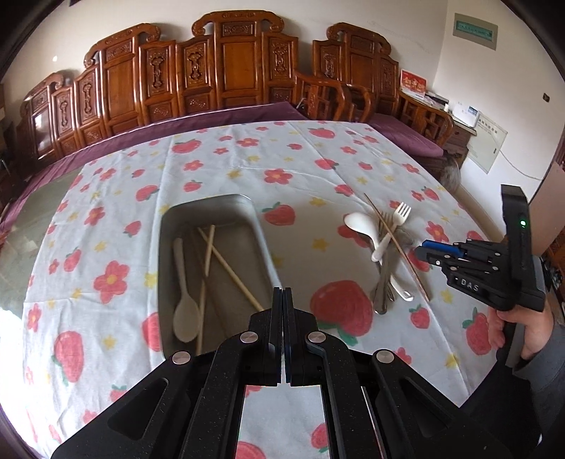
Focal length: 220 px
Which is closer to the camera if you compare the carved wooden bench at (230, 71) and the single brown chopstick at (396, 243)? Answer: The single brown chopstick
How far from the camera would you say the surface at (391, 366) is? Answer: 0.059 metres
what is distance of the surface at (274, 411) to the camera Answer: 0.163 metres
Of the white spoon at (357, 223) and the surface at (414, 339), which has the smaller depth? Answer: The surface at (414, 339)
